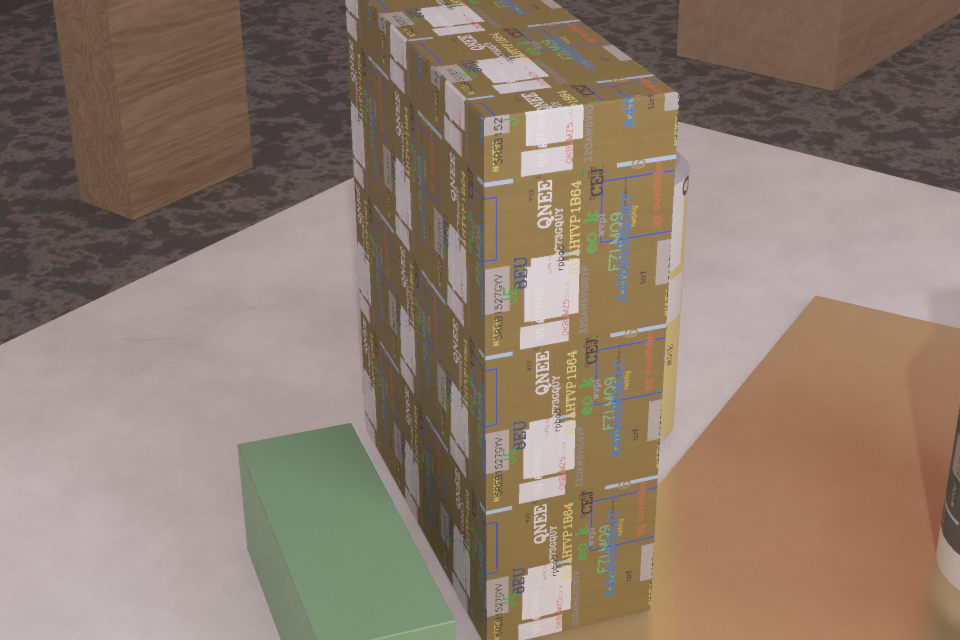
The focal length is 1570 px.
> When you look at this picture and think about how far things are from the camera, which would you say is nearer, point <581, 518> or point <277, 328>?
Point <581, 518>.
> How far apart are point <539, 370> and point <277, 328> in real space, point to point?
Approximately 30.2 centimetres.
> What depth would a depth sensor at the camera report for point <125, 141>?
Approximately 266.7 centimetres.
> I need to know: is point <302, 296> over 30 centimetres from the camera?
Yep.
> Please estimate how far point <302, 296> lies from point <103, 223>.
Approximately 197.7 centimetres.
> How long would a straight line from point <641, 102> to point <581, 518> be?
Approximately 15.8 centimetres.
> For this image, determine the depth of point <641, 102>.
Approximately 50.0 centimetres.
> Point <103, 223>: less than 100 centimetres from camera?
Nope.
